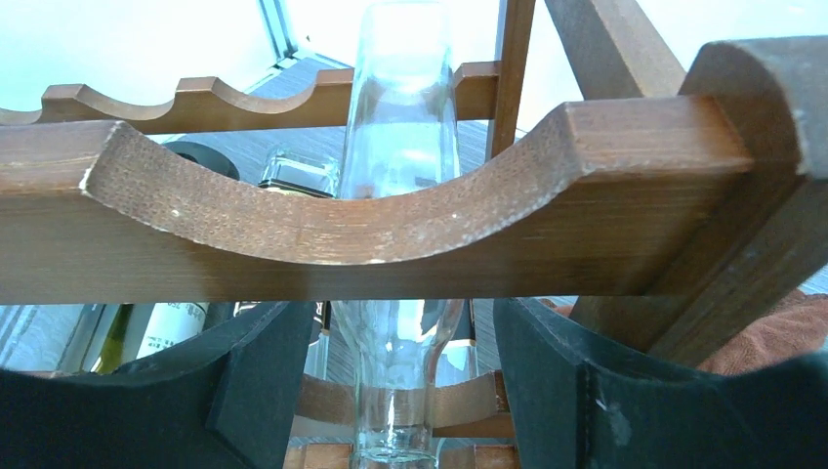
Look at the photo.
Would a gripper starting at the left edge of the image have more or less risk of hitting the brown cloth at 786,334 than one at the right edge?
less
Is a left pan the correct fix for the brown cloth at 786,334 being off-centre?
no
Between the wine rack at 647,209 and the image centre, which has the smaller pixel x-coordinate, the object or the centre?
the centre
